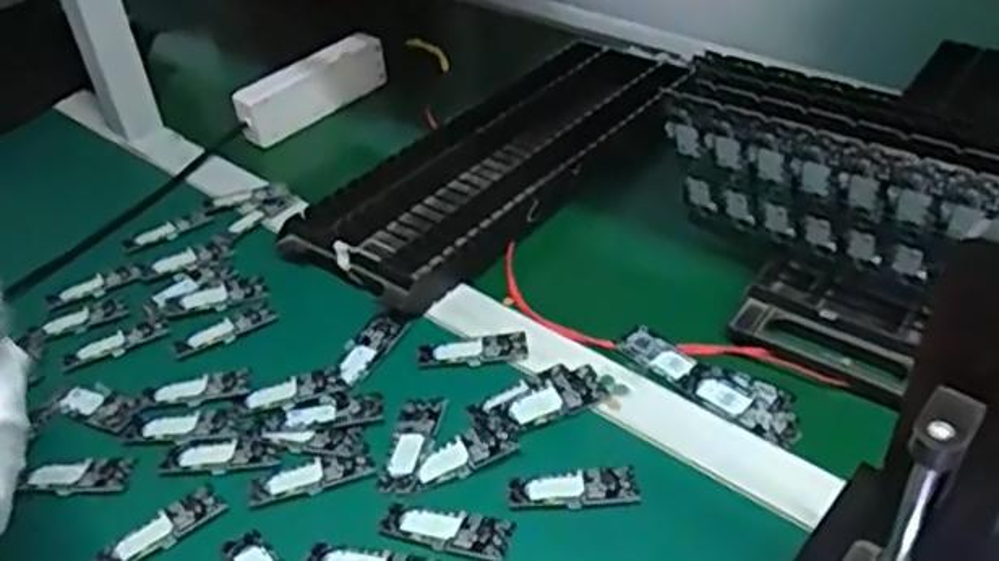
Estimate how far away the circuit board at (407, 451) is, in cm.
55.1
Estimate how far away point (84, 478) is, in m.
0.547
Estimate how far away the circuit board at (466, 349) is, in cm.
61.5
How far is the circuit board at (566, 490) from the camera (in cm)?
51.8
